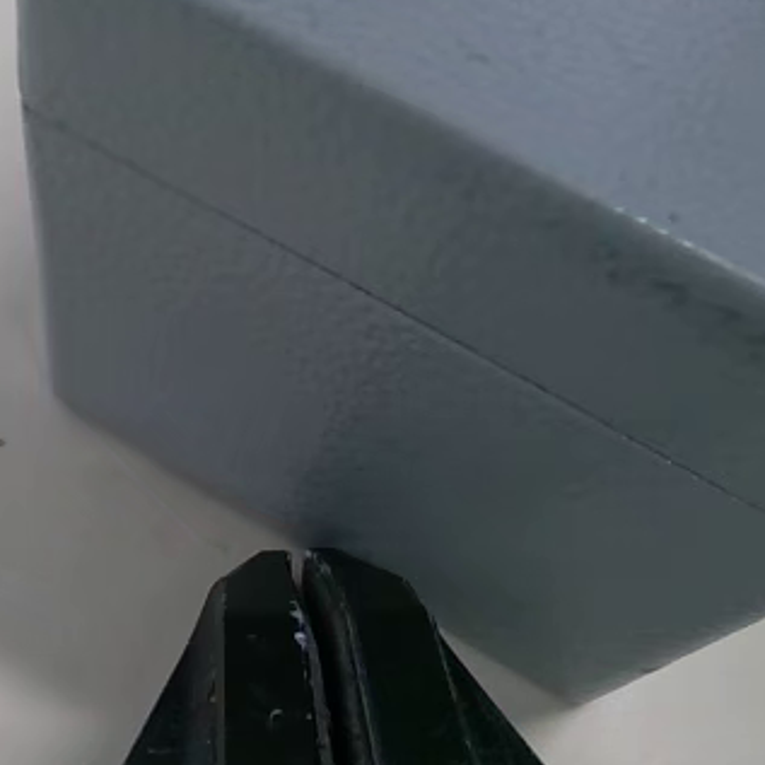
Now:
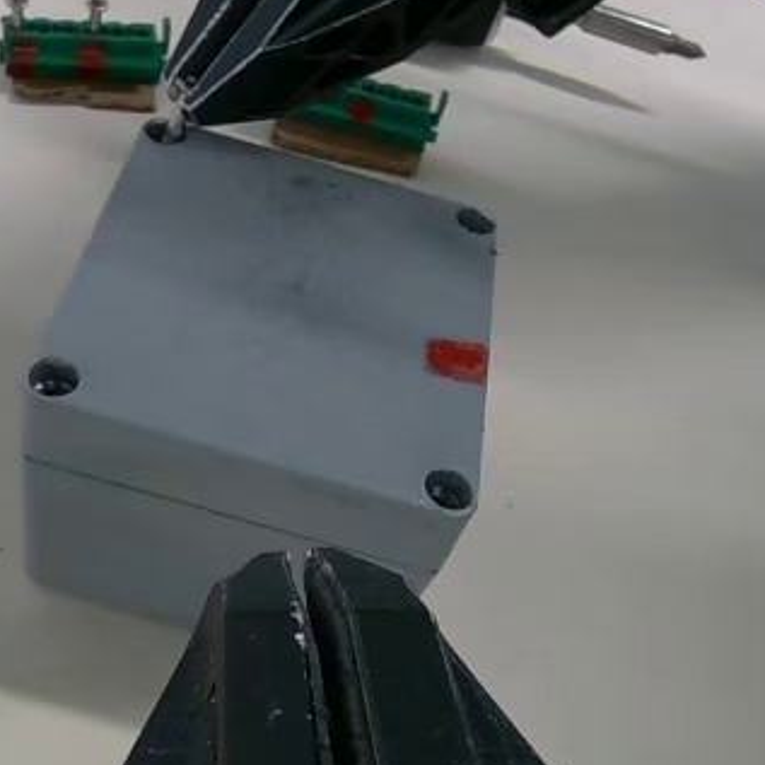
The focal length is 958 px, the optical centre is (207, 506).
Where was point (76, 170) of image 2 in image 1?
out of view
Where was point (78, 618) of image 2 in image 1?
[173, 576]
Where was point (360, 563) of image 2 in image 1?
on the gripper
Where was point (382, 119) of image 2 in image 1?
out of view
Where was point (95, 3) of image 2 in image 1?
out of view
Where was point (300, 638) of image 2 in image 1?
on the gripper
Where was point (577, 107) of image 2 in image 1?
out of view
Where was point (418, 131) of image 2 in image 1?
out of view
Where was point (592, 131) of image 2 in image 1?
out of view
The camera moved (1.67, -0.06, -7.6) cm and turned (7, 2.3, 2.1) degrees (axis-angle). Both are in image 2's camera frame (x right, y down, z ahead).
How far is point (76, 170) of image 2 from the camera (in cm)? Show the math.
In image 1: out of view, so can't triangulate
Estimated depth ≈ 25.5 cm
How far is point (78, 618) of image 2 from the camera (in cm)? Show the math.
In image 1: (173, 576)
Lens distortion: small
Corrected for the turn = (173, 576) rotated by (-7, -2.3, -2.1) degrees = (138, 698)
Parallax in y = 698 - 618 = 80 px
Pixels from centre = 698 - 506 = 192 px
Depth = (focal length · move down - pixels from centre · move ahead) / parallax = (958 · (-0.06) - 192 · (-7.6)) / 80 = (-57.48 - (-1459.2)) / 80 = 1401.72 / 80 = 17.5 cm
